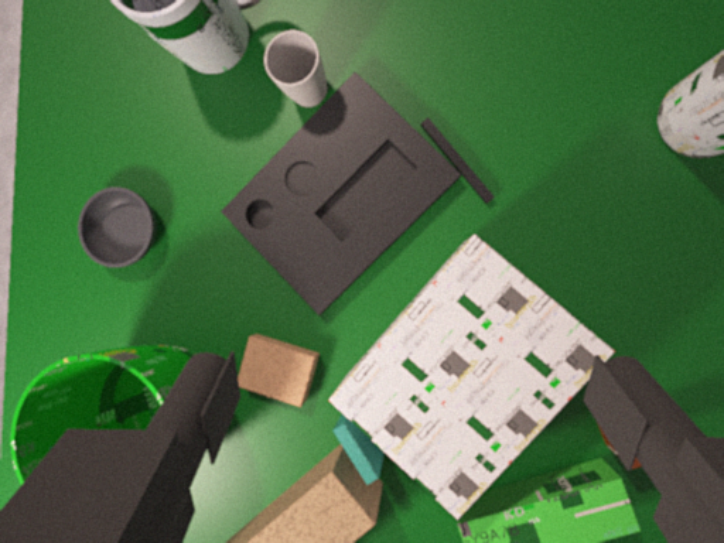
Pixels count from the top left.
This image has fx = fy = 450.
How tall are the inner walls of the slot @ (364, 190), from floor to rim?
around 1 centimetre
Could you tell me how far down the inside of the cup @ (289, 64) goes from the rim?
around 6 centimetres
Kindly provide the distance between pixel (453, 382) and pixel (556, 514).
around 16 centimetres
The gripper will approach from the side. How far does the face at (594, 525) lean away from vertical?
around 90°
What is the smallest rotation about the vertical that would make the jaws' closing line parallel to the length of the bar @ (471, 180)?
around 51°
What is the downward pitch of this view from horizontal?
around 83°
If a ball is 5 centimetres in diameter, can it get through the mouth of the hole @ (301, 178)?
nope
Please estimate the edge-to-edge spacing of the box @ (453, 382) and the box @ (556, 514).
around 3 centimetres
